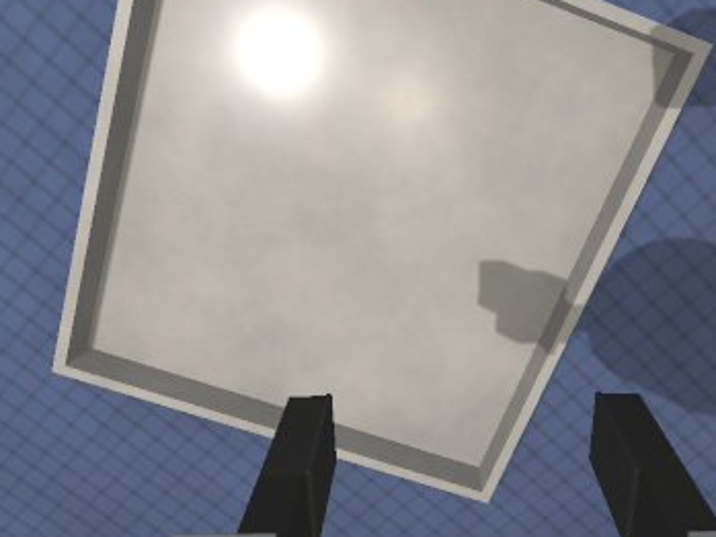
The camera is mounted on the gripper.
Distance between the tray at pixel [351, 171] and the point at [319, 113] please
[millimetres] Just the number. 37
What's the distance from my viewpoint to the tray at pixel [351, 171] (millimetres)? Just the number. 326
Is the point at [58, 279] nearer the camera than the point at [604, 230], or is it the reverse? point at [604, 230]
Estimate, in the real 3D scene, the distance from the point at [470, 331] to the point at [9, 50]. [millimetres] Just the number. 310
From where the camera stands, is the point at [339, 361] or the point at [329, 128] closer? point at [329, 128]
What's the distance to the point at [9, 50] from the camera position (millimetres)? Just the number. 328
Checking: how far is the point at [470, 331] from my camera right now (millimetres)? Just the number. 353
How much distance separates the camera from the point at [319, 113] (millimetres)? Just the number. 316
